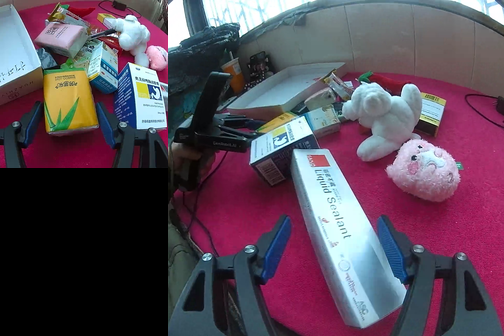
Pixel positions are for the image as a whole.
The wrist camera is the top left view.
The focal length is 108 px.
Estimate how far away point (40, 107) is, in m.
0.106
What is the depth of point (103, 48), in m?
0.146
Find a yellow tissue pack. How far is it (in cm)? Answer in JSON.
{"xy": [68, 100], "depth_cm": 10.4}
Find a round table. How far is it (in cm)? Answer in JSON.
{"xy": [70, 164], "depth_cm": 8.8}
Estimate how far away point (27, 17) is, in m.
0.268
